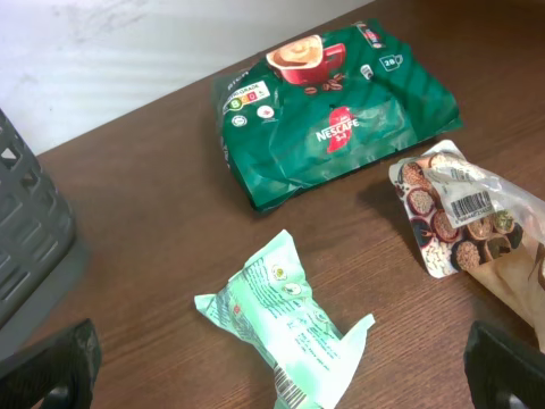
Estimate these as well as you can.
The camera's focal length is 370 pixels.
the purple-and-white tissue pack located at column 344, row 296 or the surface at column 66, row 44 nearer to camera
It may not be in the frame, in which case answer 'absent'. absent
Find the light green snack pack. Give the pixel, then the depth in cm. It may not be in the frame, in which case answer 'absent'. column 292, row 324, 21.2 centimetres
